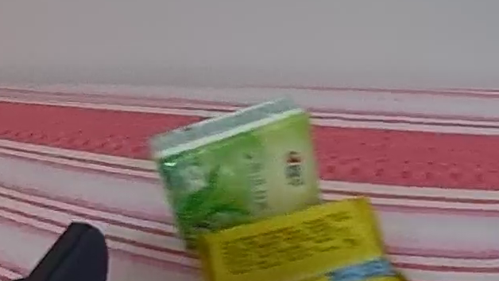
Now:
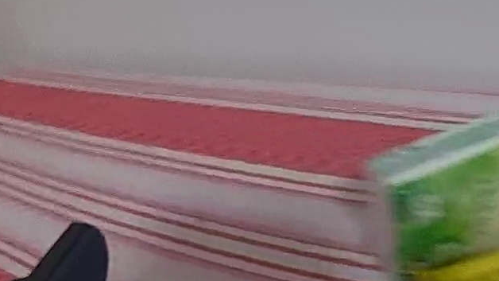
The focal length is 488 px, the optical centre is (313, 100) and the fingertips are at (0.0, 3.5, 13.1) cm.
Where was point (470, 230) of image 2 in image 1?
[249, 201]
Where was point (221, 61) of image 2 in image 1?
[93, 68]
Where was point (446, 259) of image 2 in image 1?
[224, 225]
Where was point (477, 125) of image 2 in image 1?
[252, 109]
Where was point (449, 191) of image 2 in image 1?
[213, 164]
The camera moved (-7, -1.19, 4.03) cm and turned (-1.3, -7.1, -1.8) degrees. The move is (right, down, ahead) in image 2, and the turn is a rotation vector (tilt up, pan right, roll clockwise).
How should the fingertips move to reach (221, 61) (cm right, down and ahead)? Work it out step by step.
In image 1: (93, 68)
Lens distortion: too large to triangulate
Estimated depth ≈ 37.6 cm
Right of the camera = (x − centre x) × depth ÷ focal length = (221 − 313) × 37.6 ÷ 488 = -7.1 cm
Down from the camera = (y − centre y) × depth ÷ focal length = (61 − 100) × 37.6 ÷ 488 = -3.0 cm
Offset = (right, down, depth) − fingertips = (-7.1, -3.0, 37.6) − (0.0, 3.5, 13.1) = (-7.1, -6.5, 24.5) cm
If I closed now, would that point be between the fingertips? no
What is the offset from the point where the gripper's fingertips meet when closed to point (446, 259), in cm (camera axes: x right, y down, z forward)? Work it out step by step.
In image 1: (224, 225)
Lens distortion: too large to triangulate
Estimated depth ≈ 19.2 cm
Right of the camera ≈ 5.6 cm
Down from the camera ≈ 6.7 cm
Offset = (right, down, depth) − fingertips = (5.6, 6.7, 19.2) − (0.0, 3.5, 13.1) = (5.6, 3.2, 6.1) cm
If I closed now, would that point be between the fingertips? no
